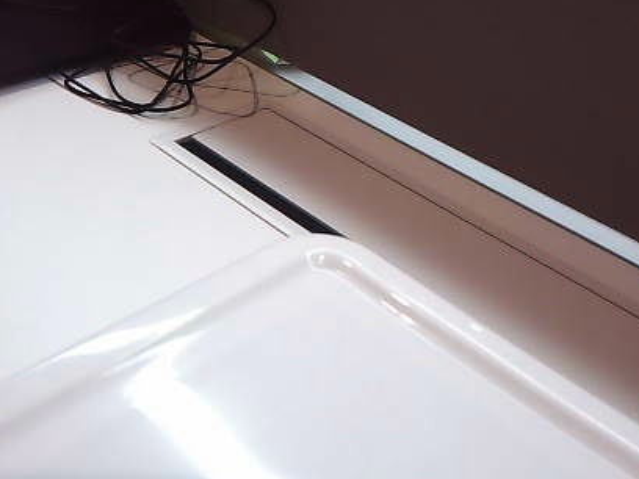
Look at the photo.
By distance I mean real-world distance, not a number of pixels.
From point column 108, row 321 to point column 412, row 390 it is 160 millimeters.
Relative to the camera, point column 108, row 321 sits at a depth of 366 millimeters.
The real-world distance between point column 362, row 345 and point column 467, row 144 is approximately 198 millimeters.
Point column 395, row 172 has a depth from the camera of 518 millimeters.
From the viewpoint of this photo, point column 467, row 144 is 505 millimeters away.
